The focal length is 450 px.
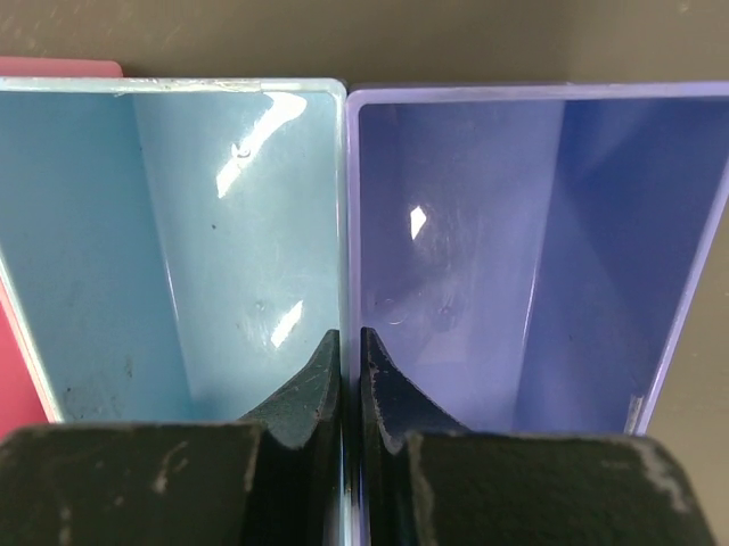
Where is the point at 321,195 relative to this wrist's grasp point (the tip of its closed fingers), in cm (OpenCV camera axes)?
(-1.2, -5.0, 1.6)

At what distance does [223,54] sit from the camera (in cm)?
14.1

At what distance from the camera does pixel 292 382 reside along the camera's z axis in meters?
0.096

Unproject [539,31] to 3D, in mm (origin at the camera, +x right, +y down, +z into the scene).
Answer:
(54, -75, 135)

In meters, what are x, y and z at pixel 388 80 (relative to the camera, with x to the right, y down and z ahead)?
(0.008, -0.063, 0.142)

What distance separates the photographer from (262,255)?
0.176 meters

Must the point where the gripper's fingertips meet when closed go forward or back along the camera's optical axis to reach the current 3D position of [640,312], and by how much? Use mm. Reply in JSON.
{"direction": "back", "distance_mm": 26}

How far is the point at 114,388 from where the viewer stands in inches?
6.09

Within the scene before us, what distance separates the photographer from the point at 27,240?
0.119 metres

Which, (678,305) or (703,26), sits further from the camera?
(703,26)

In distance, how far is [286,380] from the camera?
0.200 m

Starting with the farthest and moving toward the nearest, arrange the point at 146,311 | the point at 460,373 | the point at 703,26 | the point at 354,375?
1. the point at 460,373
2. the point at 146,311
3. the point at 703,26
4. the point at 354,375

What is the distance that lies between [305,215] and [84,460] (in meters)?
0.142

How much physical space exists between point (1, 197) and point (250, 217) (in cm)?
7.6

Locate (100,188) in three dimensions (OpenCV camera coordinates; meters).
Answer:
(-0.085, -0.028, 0.142)

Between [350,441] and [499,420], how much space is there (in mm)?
126

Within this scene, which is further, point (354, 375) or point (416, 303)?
point (416, 303)

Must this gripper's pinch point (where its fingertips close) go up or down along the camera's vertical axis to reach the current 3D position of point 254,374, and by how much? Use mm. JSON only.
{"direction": "down", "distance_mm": 24}

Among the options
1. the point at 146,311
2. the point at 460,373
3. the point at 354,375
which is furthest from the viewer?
the point at 460,373

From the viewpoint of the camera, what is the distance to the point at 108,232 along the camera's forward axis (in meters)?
0.147

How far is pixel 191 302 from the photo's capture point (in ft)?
0.608

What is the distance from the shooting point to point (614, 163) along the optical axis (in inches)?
5.10

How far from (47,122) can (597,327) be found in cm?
17.3

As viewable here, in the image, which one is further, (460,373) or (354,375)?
(460,373)

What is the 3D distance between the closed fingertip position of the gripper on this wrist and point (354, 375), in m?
0.047

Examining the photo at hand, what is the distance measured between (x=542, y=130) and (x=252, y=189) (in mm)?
106
